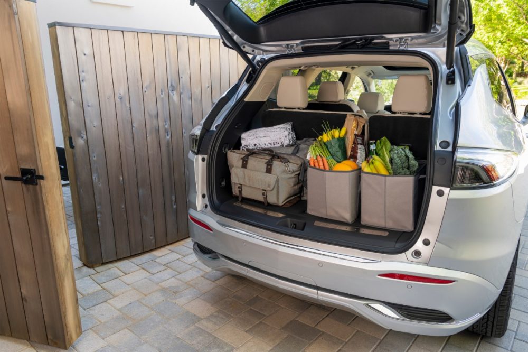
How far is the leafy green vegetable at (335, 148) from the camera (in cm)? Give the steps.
Endpoints: (337, 138), (337, 162)
True size ≈ 15.4 cm
Apparent size = 162 - 138 = 24 px
Focal length ≈ 400 px
Depth = focal length × true size / apparent size = 400 × 15.4 / 24 = 256.7 cm
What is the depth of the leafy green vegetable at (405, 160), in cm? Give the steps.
Endpoints: (404, 145), (404, 175)
True size ≈ 16.2 cm
Apparent size = 175 - 145 = 30 px
Depth = focal length × true size / apparent size = 400 × 16.2 / 30 = 216.0 cm
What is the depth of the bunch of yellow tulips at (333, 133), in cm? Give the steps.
Endpoints: (317, 138), (346, 130)
True size ≈ 19.7 cm
Apparent size = √((346 - 317)² + (138 - 130)²) = 30 px
Depth = focal length × true size / apparent size = 400 × 19.7 / 30 = 262.7 cm
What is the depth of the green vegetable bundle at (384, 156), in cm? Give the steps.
Endpoints: (385, 137), (387, 174)
True size ≈ 21.2 cm
Apparent size = √((387 - 385)² + (174 - 137)²) = 37 px
Depth = focal length × true size / apparent size = 400 × 21.2 / 37 = 229.2 cm
